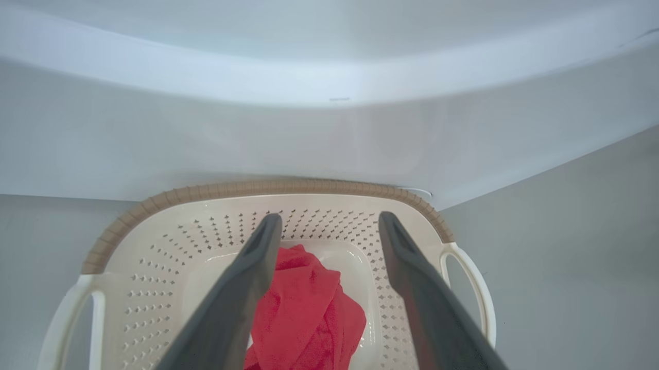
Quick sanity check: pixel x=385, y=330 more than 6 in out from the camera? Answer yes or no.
yes

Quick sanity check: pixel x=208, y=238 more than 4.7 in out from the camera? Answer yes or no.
yes

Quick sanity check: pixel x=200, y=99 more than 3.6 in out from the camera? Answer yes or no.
yes

